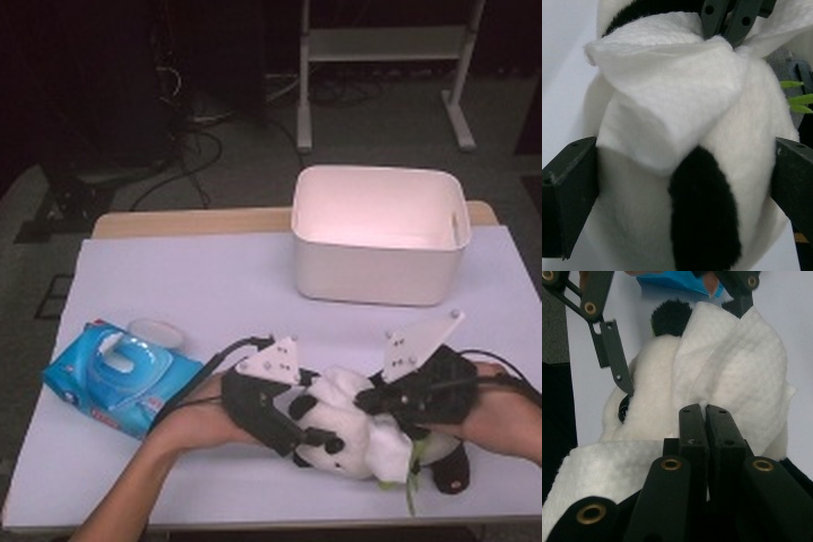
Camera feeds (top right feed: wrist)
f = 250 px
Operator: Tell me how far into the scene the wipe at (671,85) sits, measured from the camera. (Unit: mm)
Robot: Maybe 88 millimeters.
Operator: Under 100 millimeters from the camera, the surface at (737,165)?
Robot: Yep.
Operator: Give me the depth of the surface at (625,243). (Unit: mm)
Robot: The camera is 97 millimeters from the surface at (625,243).
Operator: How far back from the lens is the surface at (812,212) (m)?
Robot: 0.075 meters from the camera.
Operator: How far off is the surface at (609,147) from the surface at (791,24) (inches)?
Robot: roughly 3.4 inches
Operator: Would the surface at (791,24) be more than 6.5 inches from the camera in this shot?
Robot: Nope.
